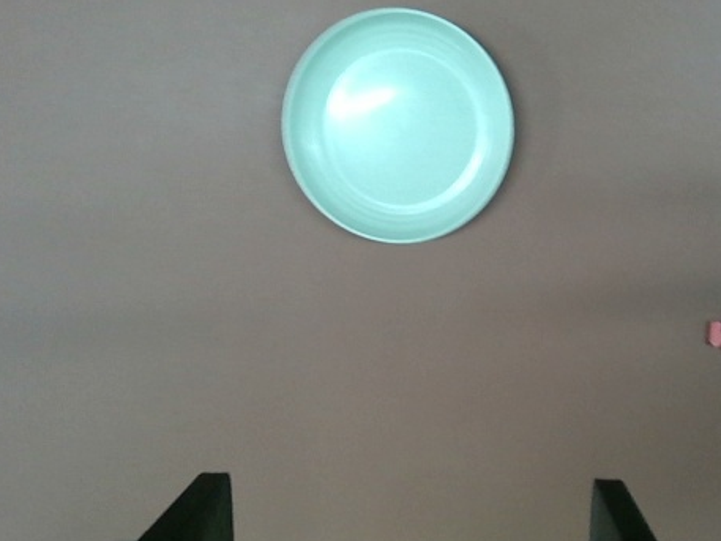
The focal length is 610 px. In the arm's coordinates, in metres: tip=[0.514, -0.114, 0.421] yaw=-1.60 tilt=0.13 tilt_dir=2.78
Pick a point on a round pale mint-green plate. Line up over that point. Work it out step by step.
Round pale mint-green plate: at (399, 109)
Spot straight below the gripper: (460, 247)
Gap right in the picture ~ -0.052 m
Gap up in the picture ~ 0.127 m
Picture right, in the arm's axes = (cos(yaw), sin(yaw)) = (cos(-1.60), sin(-1.60)) = (-0.029, -1.000)
Picture up, in the arm's axes = (-sin(yaw), cos(yaw)) = (1.000, -0.029)
Move = gap right * picture right + gap up * picture up = -0.052 * (-0.029, -1.000) + 0.127 * (1.000, -0.029) = (0.129, 0.048) m
Target = tip + move = (0.514, -0.114) + (0.129, 0.048) = (0.643, -0.066) m
Distance to move = sqrt(0.129**2 + 0.048**2) = 0.138 m
Lined up before moving (within 0.02 m)? 0.138 >= 0.02, so no
